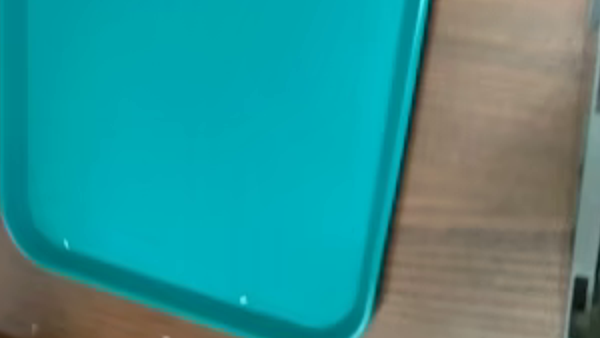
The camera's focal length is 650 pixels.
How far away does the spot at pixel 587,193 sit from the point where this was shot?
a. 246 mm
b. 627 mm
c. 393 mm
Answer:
a
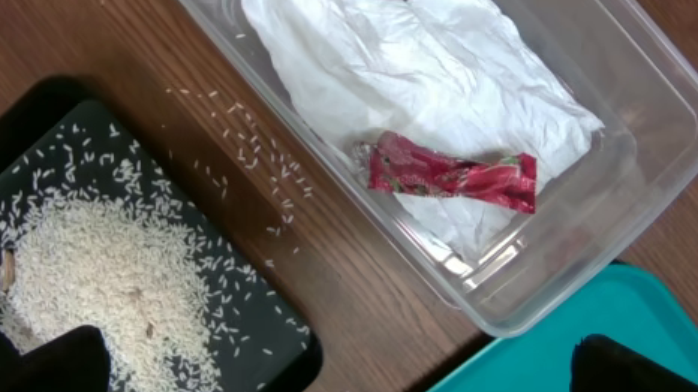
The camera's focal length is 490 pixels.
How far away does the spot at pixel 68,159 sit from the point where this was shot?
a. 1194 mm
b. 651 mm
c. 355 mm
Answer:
c
